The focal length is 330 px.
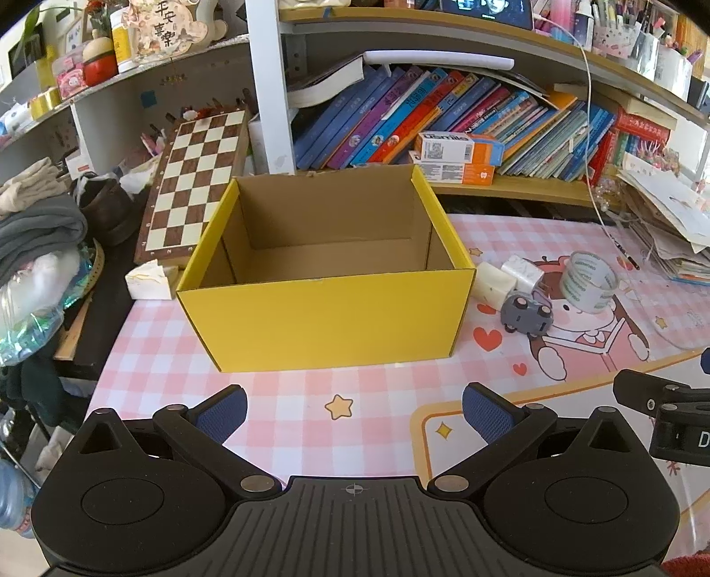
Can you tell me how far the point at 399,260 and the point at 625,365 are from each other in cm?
33.3

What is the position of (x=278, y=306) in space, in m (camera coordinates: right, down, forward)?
(-0.061, 0.000, 0.256)

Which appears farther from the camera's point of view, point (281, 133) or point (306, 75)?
point (306, 75)

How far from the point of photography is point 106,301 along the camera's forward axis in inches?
14.18

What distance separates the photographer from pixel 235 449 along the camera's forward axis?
264mm

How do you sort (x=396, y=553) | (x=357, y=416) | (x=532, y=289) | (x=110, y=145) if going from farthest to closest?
(x=110, y=145) > (x=532, y=289) > (x=357, y=416) > (x=396, y=553)

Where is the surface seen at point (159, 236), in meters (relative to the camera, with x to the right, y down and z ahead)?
(-0.281, -0.100, 0.406)

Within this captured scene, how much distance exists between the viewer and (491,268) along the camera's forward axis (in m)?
0.383

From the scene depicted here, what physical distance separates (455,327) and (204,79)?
0.746m

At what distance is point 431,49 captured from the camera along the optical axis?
0.522 meters

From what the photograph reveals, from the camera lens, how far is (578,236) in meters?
0.489

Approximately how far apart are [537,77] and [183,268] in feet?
2.646

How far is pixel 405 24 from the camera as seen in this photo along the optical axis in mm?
391

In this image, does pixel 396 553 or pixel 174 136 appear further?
pixel 174 136

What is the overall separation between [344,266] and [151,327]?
0.267 meters

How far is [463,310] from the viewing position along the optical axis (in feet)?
0.909

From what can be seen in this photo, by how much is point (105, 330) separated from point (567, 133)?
32.93 inches

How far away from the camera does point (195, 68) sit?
0.545 meters

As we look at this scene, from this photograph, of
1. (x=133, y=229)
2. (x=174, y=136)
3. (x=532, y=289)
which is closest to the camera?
(x=532, y=289)

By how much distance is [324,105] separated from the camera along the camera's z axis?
483 mm

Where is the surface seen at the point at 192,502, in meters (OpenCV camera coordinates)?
(-0.032, 0.038, 0.050)

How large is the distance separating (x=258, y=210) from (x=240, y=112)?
212mm
